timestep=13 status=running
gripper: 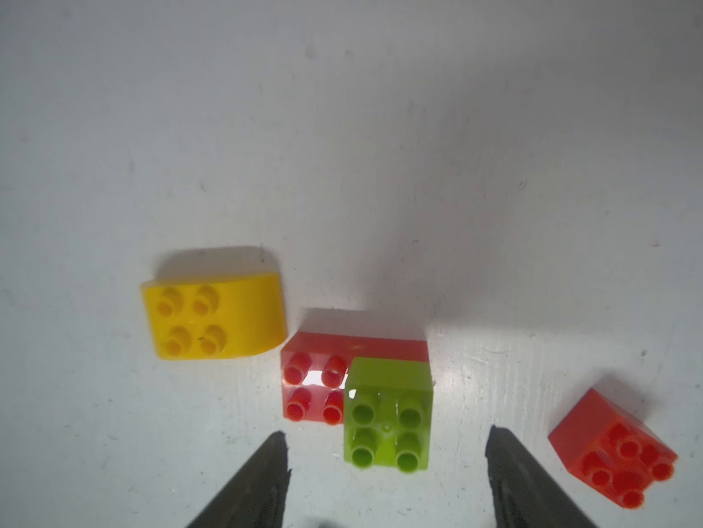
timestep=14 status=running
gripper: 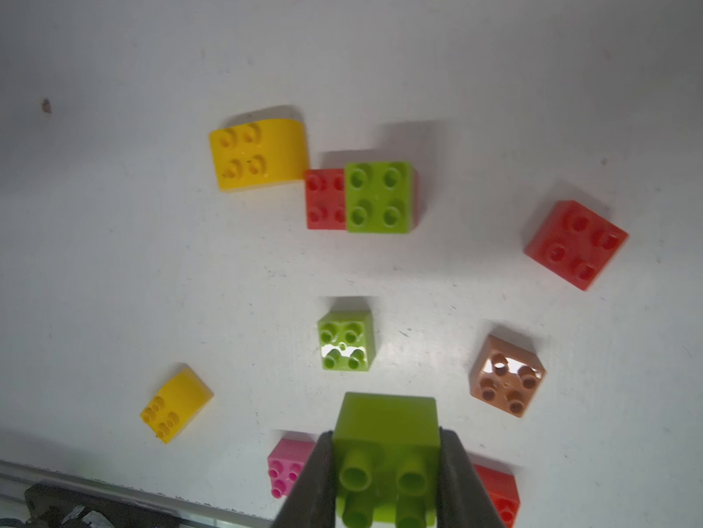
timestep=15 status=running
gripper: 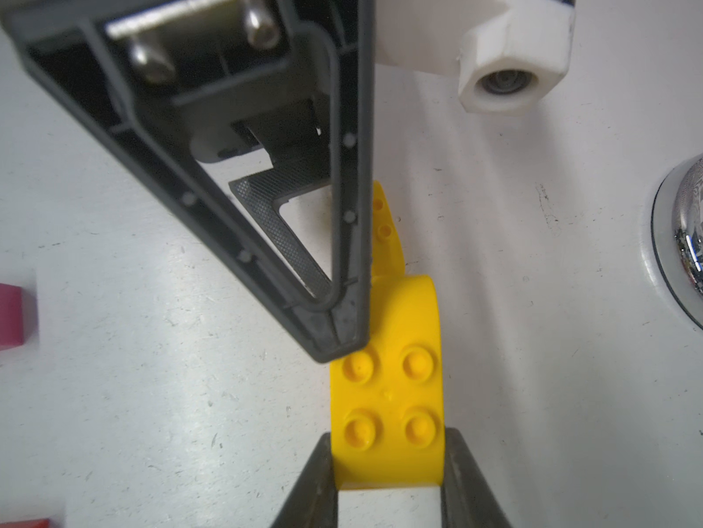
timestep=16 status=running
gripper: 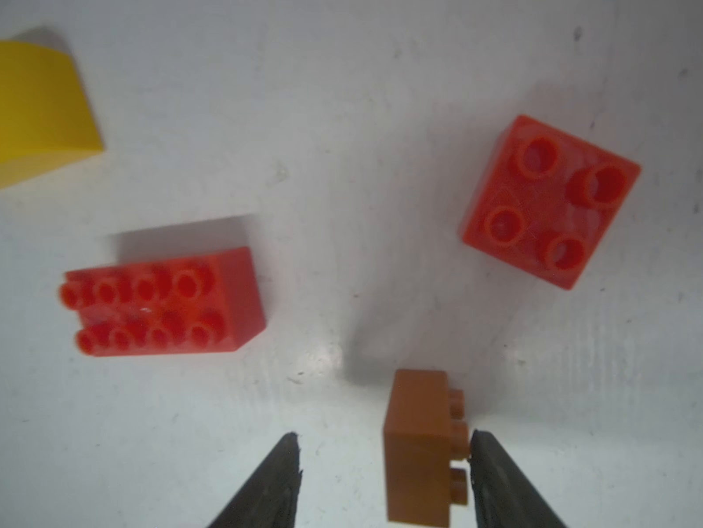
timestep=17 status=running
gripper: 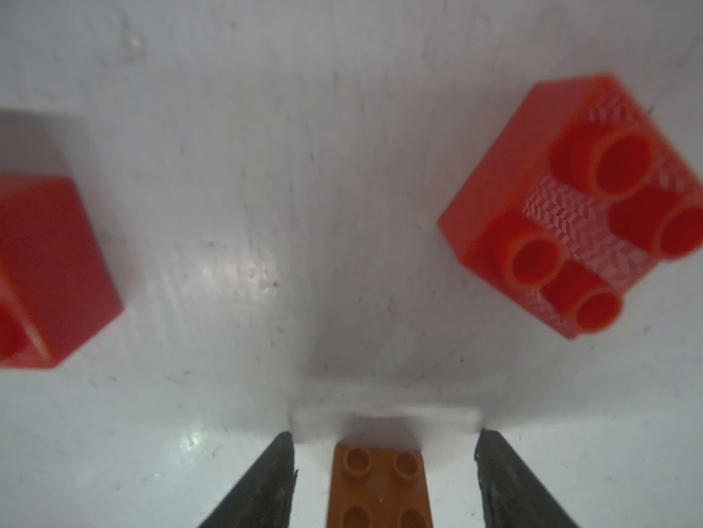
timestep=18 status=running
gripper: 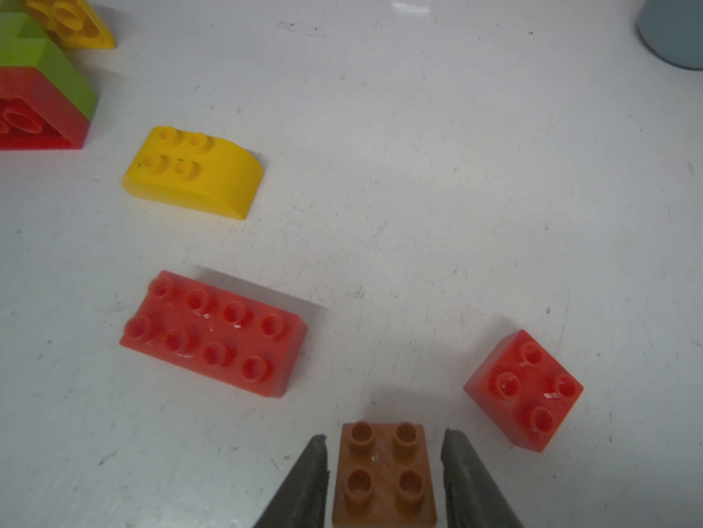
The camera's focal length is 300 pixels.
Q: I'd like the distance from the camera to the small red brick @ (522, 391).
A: Around 10.9 centimetres.
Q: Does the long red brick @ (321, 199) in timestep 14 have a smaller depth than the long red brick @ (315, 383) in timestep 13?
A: Nope.
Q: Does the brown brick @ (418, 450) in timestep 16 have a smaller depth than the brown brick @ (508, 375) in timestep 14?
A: Yep.
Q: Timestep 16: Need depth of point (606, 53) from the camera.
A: Around 7.6 centimetres.
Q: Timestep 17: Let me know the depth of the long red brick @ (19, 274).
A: Around 5.5 centimetres.
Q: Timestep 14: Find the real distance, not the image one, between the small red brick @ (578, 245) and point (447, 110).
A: Around 9.3 centimetres.
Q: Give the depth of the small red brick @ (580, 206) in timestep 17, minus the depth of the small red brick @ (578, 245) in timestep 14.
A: -9.1 centimetres.
